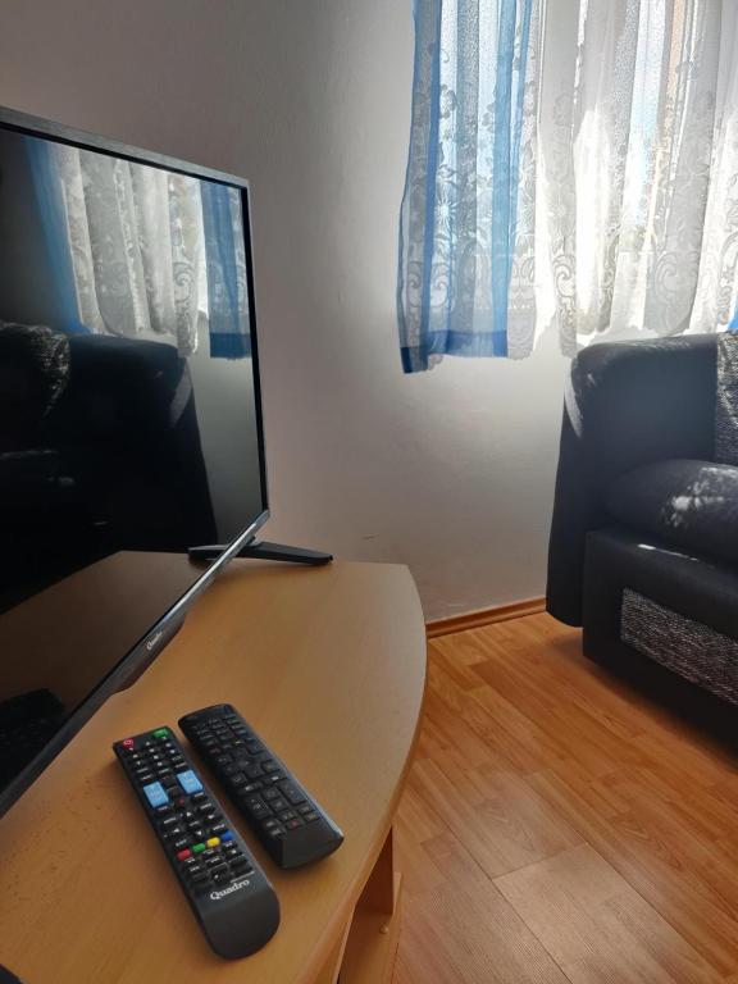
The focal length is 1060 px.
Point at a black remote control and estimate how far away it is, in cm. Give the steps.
Location: (200, 846)
Edge pixels: (139, 736), (259, 948)
Size in pixels = √((259 - 139)² + (948 - 736)²) = 244 px
True size ≈ 19.2 cm
Distance = focal length · true size / size in pixels = 1060 · 19.2 / 244 = 83.4 cm
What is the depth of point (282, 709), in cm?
103.0
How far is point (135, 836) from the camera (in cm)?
86.3
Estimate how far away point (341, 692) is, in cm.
105.7
